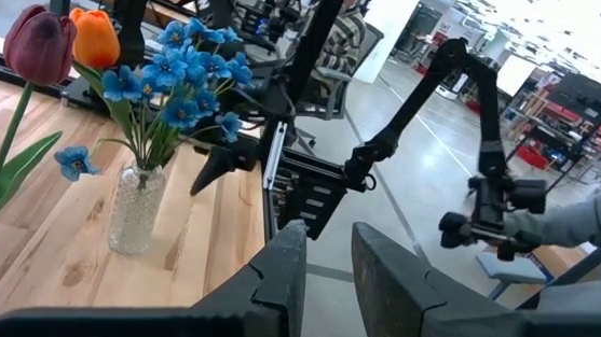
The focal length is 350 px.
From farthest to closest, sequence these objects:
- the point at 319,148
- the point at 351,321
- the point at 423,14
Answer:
the point at 423,14, the point at 319,148, the point at 351,321

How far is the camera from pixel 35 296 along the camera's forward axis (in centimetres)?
38.0

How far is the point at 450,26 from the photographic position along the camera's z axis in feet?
17.526

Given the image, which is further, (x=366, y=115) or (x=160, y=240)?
(x=366, y=115)

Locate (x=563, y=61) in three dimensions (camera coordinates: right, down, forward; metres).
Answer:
(3.610, -1.463, 4.779)

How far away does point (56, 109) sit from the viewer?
0.669 metres

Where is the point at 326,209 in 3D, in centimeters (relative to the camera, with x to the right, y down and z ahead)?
(6.7, 10.7, 90.9)

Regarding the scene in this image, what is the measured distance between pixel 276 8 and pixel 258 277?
8.591ft

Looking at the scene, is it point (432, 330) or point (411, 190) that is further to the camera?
point (411, 190)

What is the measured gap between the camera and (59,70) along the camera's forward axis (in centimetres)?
23.6

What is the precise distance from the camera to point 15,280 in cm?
38.5

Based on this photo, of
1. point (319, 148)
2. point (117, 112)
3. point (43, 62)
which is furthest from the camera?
point (319, 148)

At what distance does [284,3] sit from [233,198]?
209.1cm

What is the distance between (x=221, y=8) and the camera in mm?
542

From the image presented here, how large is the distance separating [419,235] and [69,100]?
2479 mm

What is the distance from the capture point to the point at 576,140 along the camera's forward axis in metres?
4.302

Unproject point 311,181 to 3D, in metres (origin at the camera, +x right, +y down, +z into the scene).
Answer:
(0.027, 0.033, 0.872)

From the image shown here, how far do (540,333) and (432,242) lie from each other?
9.304 feet

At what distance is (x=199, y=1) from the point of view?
54.2 centimetres

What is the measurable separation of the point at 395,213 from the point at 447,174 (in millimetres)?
1636

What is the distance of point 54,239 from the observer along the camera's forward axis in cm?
44.6

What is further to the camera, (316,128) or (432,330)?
(316,128)

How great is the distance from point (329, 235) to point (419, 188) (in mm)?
1579
